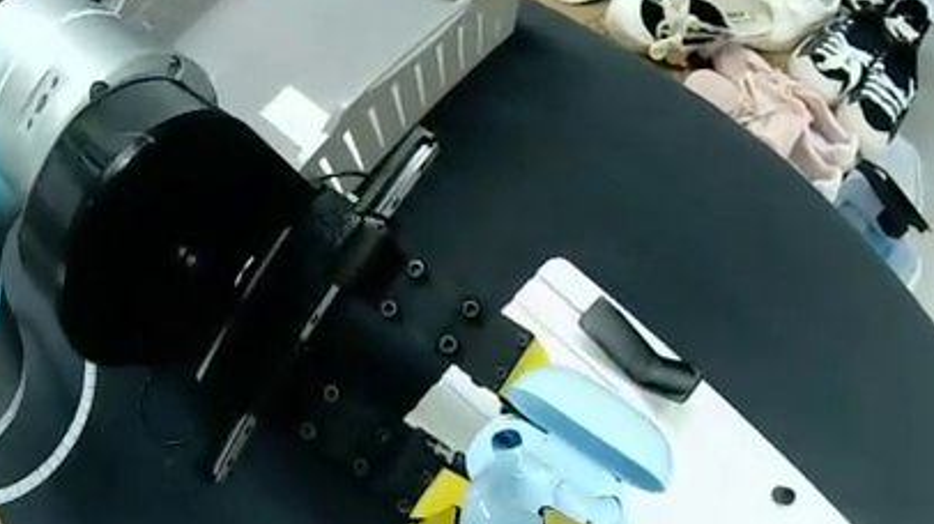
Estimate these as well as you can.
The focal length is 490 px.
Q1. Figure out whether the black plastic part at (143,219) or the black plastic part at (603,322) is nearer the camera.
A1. the black plastic part at (143,219)

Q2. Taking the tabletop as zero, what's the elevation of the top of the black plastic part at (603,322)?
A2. 4.3 cm

